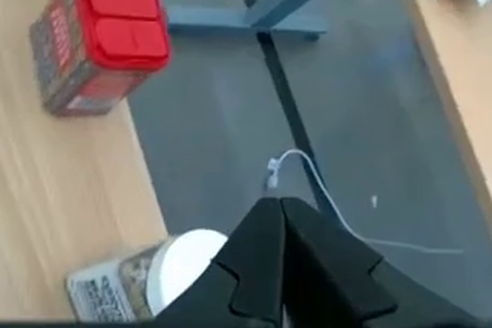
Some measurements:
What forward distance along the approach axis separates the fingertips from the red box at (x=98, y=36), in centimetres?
15.3

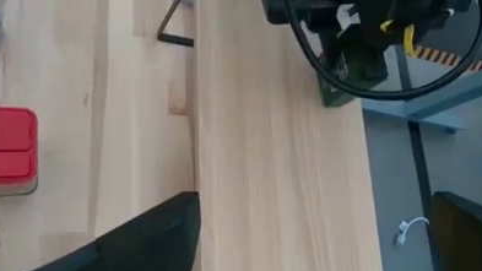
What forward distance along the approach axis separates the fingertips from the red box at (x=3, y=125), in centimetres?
22.2

